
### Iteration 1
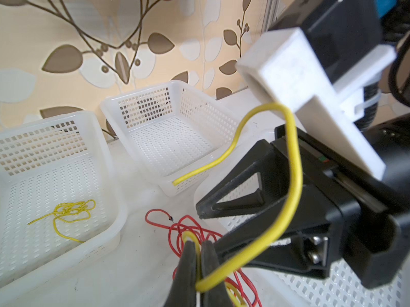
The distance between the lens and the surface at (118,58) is 44.0 cm.

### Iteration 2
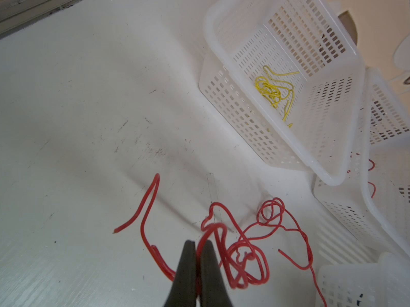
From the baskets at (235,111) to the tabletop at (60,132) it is 22.2 cm.
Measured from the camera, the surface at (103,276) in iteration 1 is 27.0 cm away.
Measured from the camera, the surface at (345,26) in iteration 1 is 6.5 cm away.
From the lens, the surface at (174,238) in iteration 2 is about 21.8 cm away.
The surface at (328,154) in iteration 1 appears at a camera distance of 10.9 cm.
